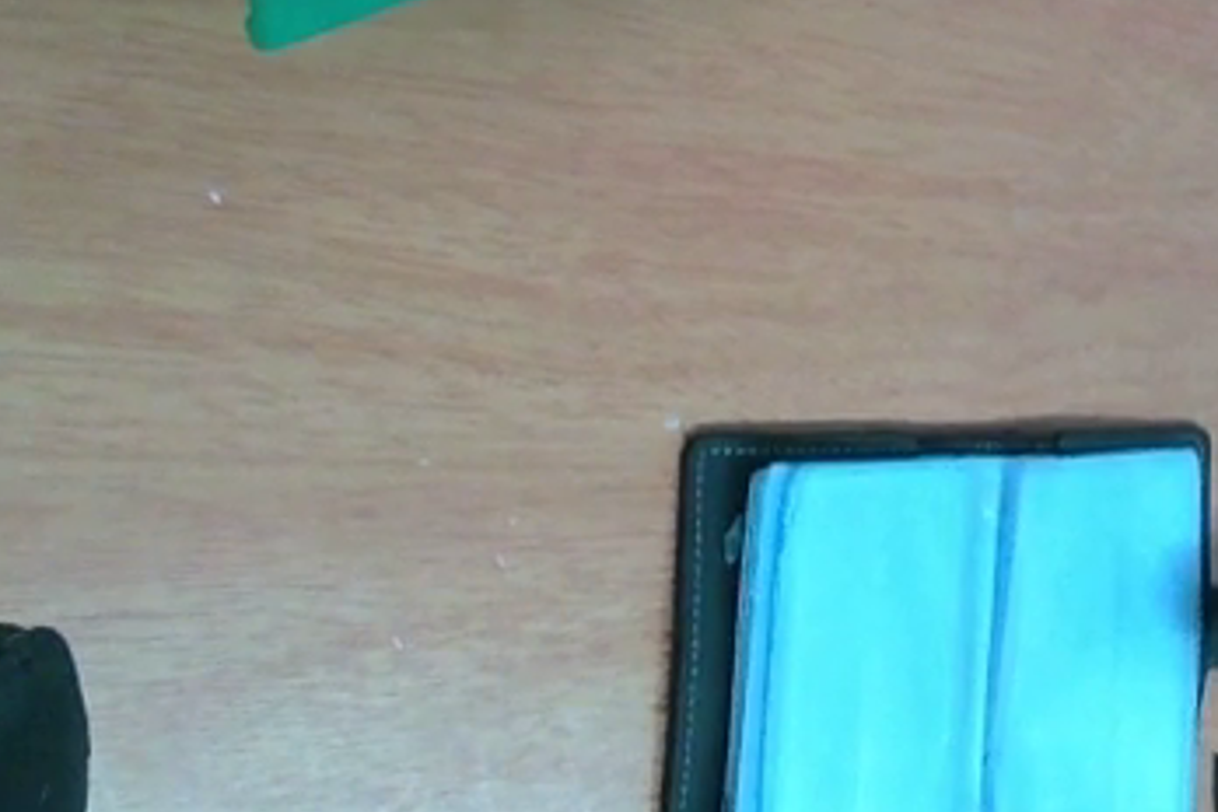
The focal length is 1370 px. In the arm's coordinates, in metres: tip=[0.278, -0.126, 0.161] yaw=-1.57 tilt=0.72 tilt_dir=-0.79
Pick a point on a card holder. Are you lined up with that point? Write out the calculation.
Card holder: at (726, 460)
Where the gripper would land, going straight down: (165, 441)
Error right in the image: about 0.108 m
Error up in the image: about -0.010 m
Image right, in the arm's axes = (cos(yaw), sin(yaw)) = (cos(-1.57), sin(-1.57)) = (0.001, -1.000)
Image up, in the arm's axes = (-sin(yaw), cos(yaw)) = (1.000, 0.001)
Move = error right * image right + error up * image up = 0.108 * (0.001, -1.000) + (-0.010) * (1.000, 0.001) = (-0.010, -0.108) m
Goal = tip + move = (0.278, -0.126) + (-0.010, -0.108) = (0.268, -0.234) m
Length of the move = sqrt((-0.010)^2 + (-0.108)^2) = 0.108 m
Lined up (within 0.02 m)? 0.108 >= 0.02, so no
